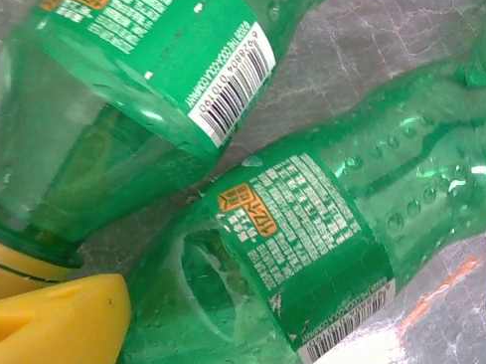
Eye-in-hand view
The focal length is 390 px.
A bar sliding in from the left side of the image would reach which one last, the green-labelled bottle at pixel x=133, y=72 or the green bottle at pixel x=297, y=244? the green bottle
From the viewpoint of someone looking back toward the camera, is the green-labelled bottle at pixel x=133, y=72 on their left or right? right
